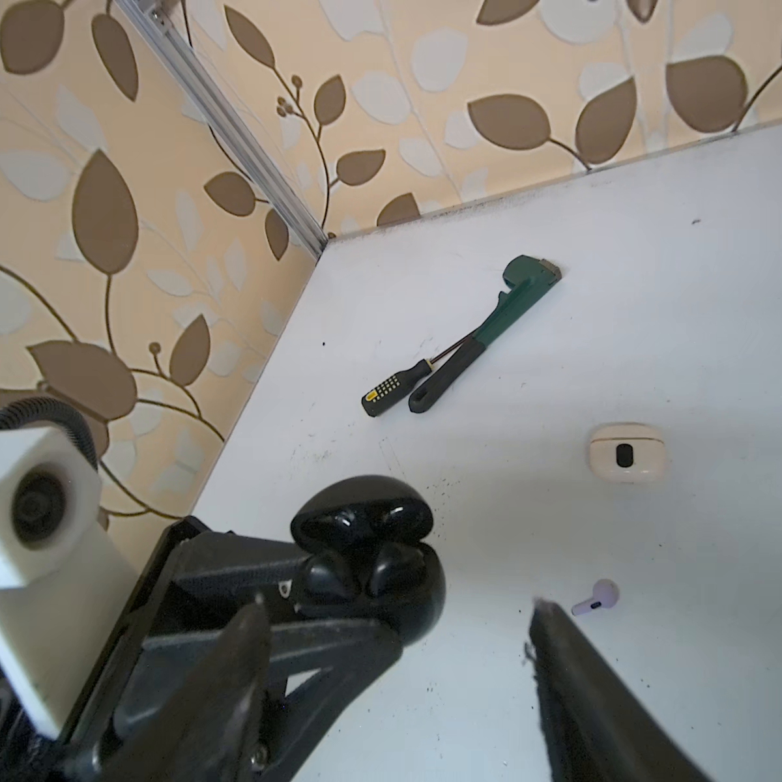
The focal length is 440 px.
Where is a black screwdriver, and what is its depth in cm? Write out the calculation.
Location: (394, 389)
Opposite edges: (364, 410), (470, 335)
Size in pixels = sqrt((470 - 364)^2 + (410 - 335)^2) = 130 px
Real size: about 15.0 cm
Distance = focal length * real size / size in pixels = 440 * 15.0 / 130 = 50.8 cm
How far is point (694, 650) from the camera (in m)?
0.283
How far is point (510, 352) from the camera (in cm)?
48.5
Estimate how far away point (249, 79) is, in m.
0.672
